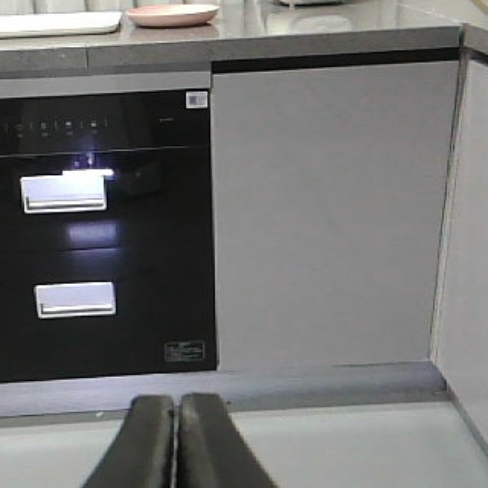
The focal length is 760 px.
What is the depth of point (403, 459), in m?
1.536
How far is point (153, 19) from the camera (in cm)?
152.3
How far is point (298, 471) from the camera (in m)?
1.524
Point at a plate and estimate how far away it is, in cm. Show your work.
Location: (153, 14)
Edges: (127, 16), (214, 16)
Apparent size = 214 - 127 = 87 px
Actual size ≈ 17.8 cm
Distance = focal length · actual size / apparent size = 760 · 17.8 / 87 = 155.5 cm
